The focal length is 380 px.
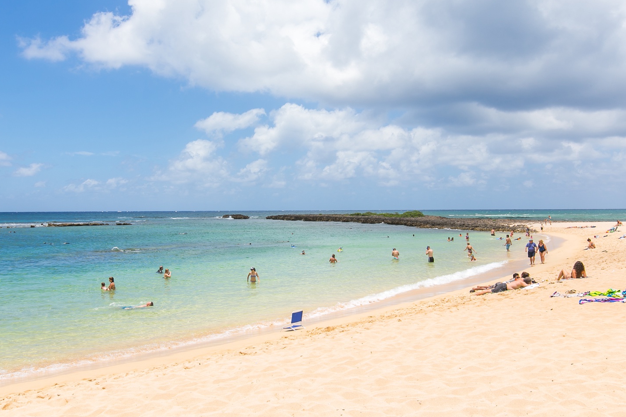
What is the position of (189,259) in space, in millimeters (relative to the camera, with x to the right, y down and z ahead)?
(-9820, 4054, 30037)

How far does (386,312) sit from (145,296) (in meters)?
10.5

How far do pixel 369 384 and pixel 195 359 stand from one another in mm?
4548

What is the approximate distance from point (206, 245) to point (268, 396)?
36.6 metres

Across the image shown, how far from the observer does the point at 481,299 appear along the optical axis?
13452mm

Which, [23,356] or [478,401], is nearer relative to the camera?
[478,401]

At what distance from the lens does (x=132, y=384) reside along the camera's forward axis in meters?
7.30

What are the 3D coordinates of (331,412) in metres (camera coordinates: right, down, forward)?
(0.27, 2.98, 5.53)

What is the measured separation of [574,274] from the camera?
1534 centimetres

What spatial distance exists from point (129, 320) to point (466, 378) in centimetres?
1105

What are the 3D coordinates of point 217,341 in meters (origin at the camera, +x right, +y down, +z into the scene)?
(-2.71, 3.79, 10.71)

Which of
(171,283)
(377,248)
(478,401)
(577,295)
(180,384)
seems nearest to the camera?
(478,401)

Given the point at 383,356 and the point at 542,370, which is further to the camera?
the point at 383,356

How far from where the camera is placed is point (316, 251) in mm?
34767

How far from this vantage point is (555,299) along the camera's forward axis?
11.9 metres

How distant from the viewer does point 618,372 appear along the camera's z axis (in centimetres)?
616

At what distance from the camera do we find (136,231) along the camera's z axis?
215ft

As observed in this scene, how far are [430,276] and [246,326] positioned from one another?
12.4 m

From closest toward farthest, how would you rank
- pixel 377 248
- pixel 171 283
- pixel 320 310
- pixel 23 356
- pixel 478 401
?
pixel 478 401, pixel 23 356, pixel 320 310, pixel 171 283, pixel 377 248

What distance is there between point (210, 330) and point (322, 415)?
7.19 metres

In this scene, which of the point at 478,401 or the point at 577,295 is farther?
the point at 577,295

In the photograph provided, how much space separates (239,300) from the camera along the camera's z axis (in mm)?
15788

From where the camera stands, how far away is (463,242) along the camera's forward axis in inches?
1624
